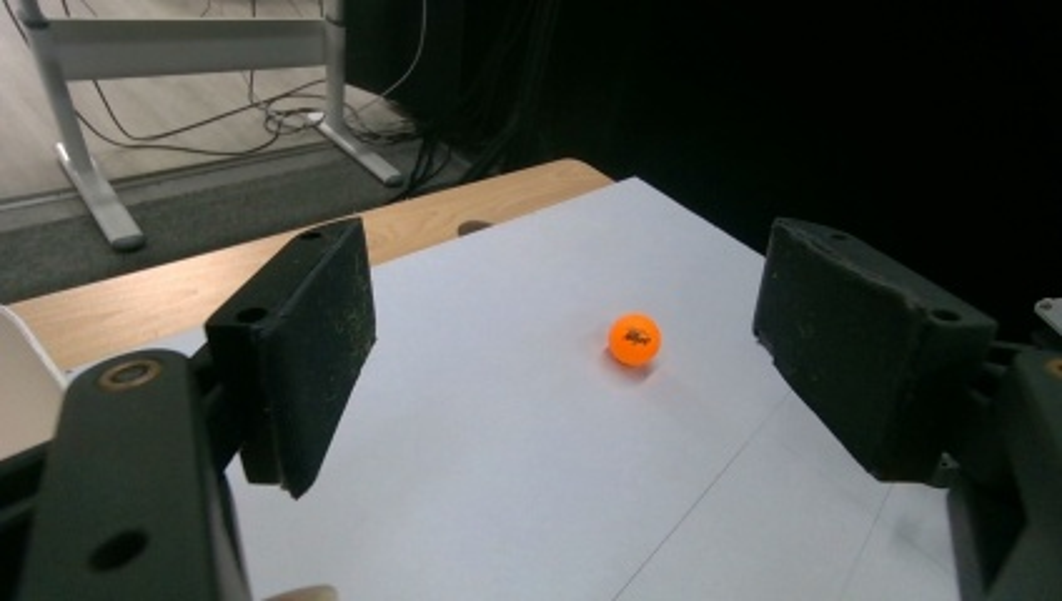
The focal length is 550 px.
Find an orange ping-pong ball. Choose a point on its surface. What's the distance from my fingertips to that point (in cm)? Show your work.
Where the fingertips would meet: pixel (554, 277), depth ~ 10.8 cm
Orange ping-pong ball: pixel (634, 331), depth ~ 41.1 cm
Forward = object depth - fingertip depth = 41.1 - 10.8 = 30.3 cm
Right of the fingertips ~ 7.4 cm
Down from the fingertips ~ 2.8 cm
Straight-line distance = sqrt(forward**2 + right**2 + down**2) = sqrt(30.3**2 + 7.4**2 + 2.8**2) = 31.3 cm
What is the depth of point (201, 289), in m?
0.424
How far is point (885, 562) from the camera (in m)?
0.347
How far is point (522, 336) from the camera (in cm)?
43.1
